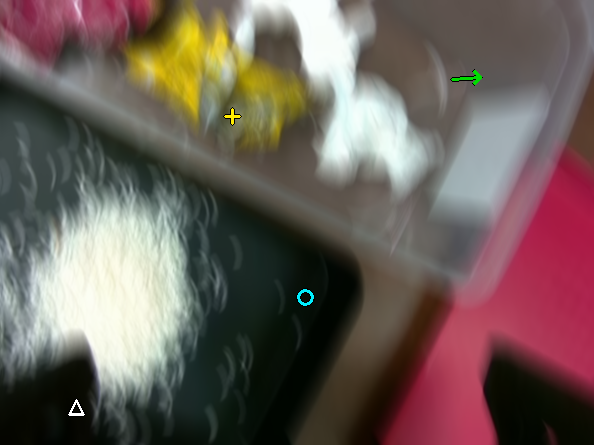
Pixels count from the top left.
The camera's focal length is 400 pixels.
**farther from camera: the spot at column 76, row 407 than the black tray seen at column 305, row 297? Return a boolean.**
false

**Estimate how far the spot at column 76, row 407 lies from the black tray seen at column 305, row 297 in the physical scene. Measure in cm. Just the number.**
21.6

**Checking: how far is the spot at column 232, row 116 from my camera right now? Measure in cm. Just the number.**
23.9

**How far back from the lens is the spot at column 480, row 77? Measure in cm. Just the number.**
30.3

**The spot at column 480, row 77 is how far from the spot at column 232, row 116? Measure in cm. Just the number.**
19.4

